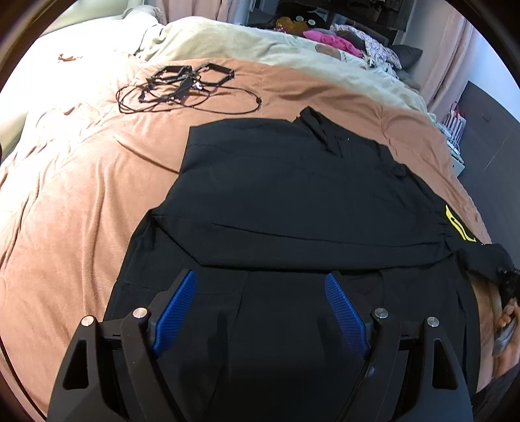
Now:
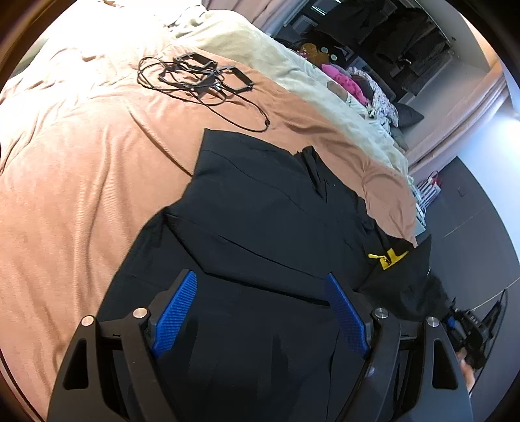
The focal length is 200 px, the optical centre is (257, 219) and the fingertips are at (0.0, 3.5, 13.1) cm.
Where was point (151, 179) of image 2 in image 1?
[143, 191]
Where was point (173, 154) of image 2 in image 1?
[161, 160]
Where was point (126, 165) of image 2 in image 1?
[119, 186]
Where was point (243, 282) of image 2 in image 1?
[248, 267]
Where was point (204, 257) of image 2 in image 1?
[197, 250]
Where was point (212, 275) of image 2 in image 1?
[210, 267]
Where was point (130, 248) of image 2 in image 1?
[124, 257]
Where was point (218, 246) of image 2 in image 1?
[210, 234]
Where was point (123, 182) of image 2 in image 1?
[118, 201]
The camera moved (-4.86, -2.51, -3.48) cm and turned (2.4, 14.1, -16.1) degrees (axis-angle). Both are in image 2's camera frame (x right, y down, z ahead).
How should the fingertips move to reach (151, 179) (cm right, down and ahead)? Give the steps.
In image 1: (143, 191)
Lens distortion: large, but it has little effect on this depth
Corrected for the turn = (143, 191) rotated by (-2.4, -14.1, 16.1) degrees = (82, 151)
Shift in x = 82 - 151 = -69 px
Pixels from centre = 82 - 257 = -175 px
Depth = (focal length * move right - pixels from centre * move ahead) / shift = (200 * (-4.86) - (-175) * (-3.48)) / (-69) = (-972 - 609) / (-69) = -1581 / (-69) = 22.9 cm
Right of the camera ~ -13.6 cm
Down from the camera ~ -5.2 cm
Offset = (right, down, depth) - fingertips = (-13.6, -5.2, 22.9) - (0.0, 3.5, 13.1) = (-13.6, -8.7, 9.8) cm
If I closed now, would that point be between the fingertips? no
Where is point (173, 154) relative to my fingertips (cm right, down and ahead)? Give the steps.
In image 1: (161, 160)
Lens distortion: large, but it has little effect on this depth
Corrected for the turn = (161, 160) rotated by (-2.4, -14.1, 16.1) degrees = (117, 126)
Shift in x = 117 - 173 = -56 px
Pixels from centre = 117 - 257 = -140 px
Depth = (focal length * move right - pixels from centre * move ahead) / shift = (200 * (-4.86) - (-140) * (-3.48)) / (-56) = (-972 - 487.2) / (-56) = -1459.2 / (-56) = 26.1 cm
Right of the camera ~ -12.2 cm
Down from the camera ~ -9.6 cm
Offset = (right, down, depth) - fingertips = (-12.2, -9.6, 26.1) - (0.0, 3.5, 13.1) = (-12.2, -13.1, 13.0) cm
If I closed now, would that point be between the fingertips? no
